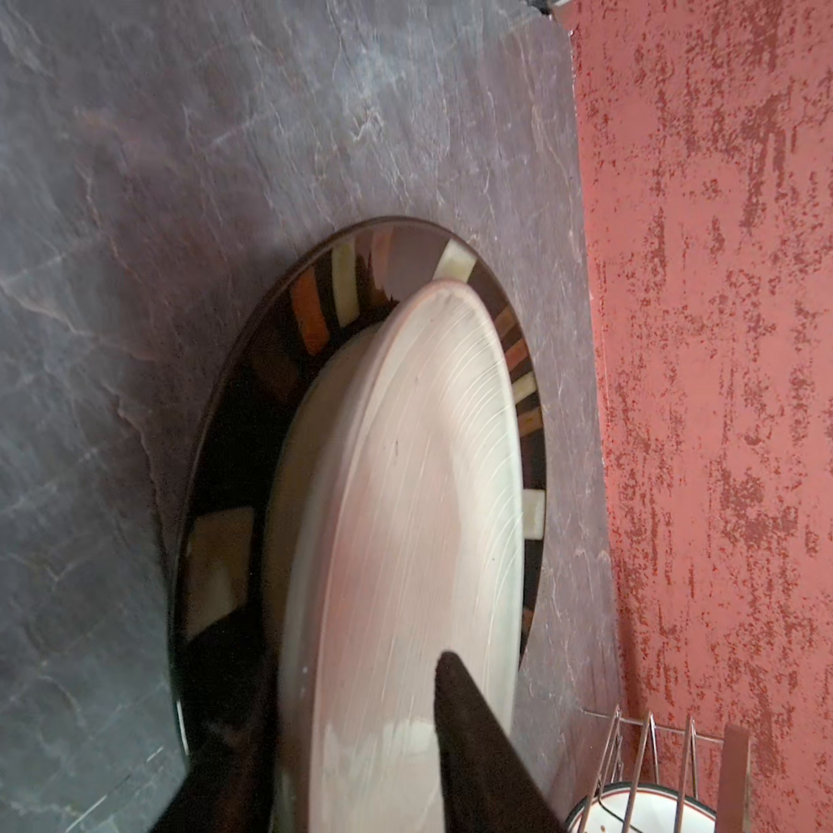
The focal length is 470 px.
- the dish rack at (x=735, y=796) offset from gripper (L/R) (millimeters): right 251
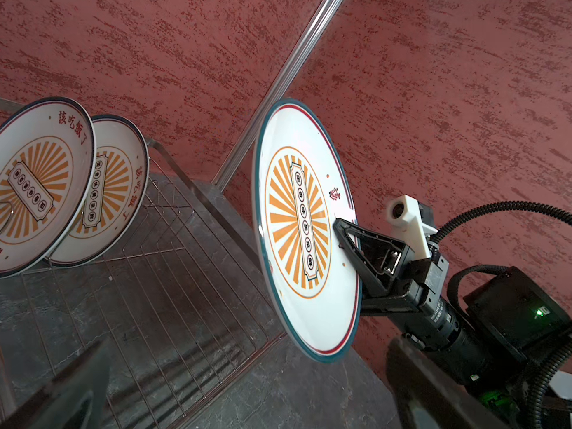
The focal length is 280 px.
- the dish rack at (x=170, y=295) offset from gripper (L/R) (millimeters): left 113
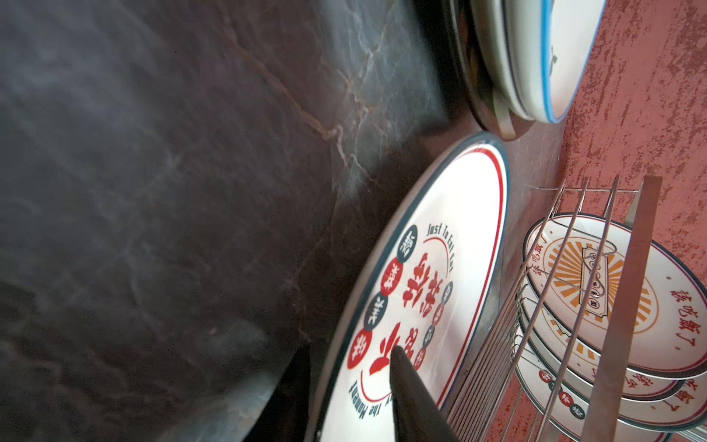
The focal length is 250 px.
- the plate at (x=421, y=289) offset from gripper (L/R) (millimeters): right 44
